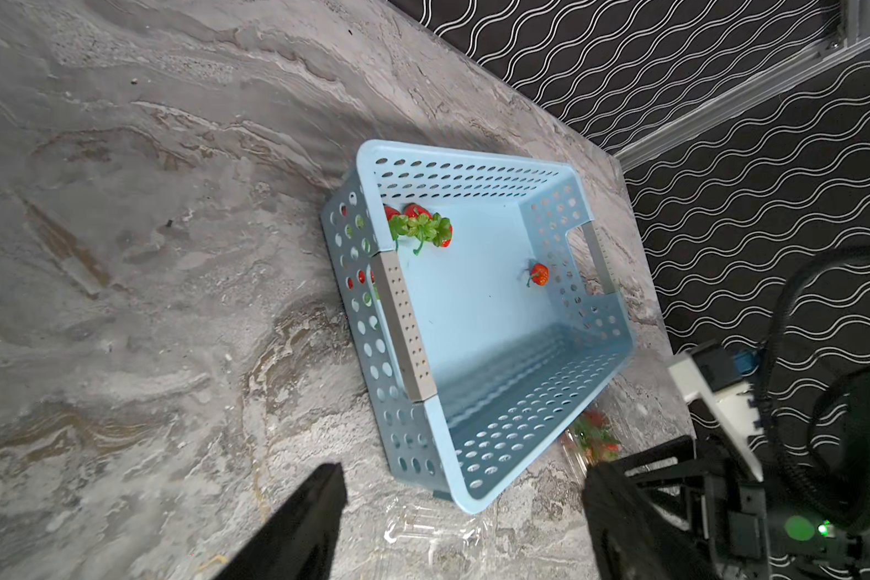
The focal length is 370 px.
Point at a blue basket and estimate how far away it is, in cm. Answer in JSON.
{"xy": [489, 356], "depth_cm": 36.4}
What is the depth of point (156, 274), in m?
0.200
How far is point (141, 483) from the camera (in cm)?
17.5
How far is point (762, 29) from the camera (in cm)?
58.8
